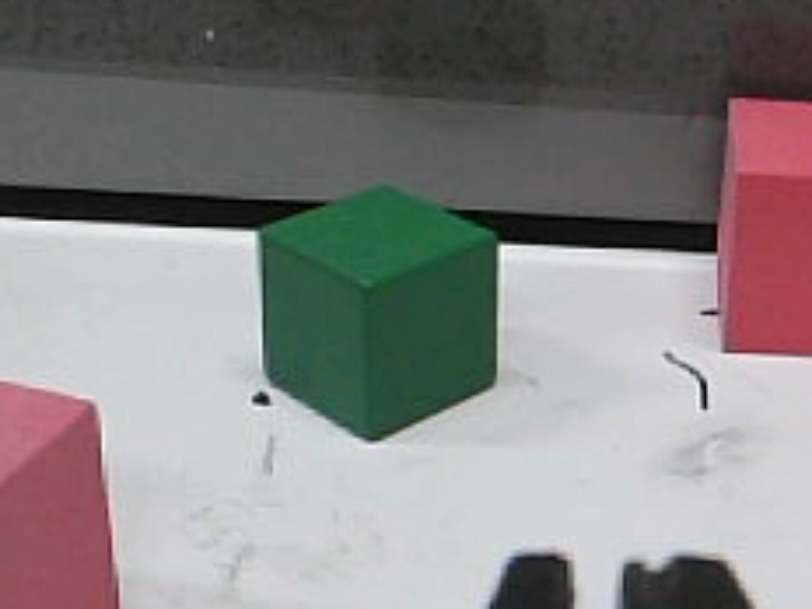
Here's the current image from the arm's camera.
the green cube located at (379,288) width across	6.4 cm.
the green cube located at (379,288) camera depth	44.9 cm.
